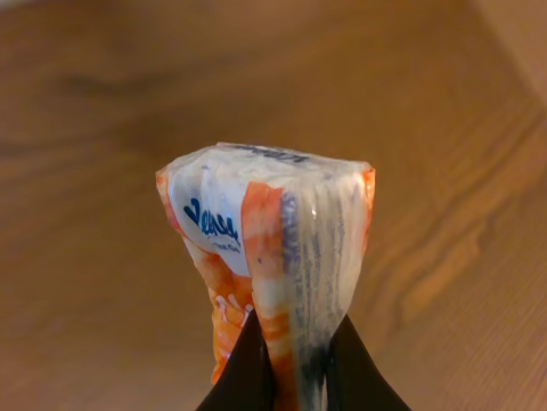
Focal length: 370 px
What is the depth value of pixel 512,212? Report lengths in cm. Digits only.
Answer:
34.1
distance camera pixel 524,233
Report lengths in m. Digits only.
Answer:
0.340
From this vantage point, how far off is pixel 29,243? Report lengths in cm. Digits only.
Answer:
23.1
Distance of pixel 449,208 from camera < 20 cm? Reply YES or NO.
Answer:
NO.
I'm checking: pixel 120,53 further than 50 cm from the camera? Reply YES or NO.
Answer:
NO.
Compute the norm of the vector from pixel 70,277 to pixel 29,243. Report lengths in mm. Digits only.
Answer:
32
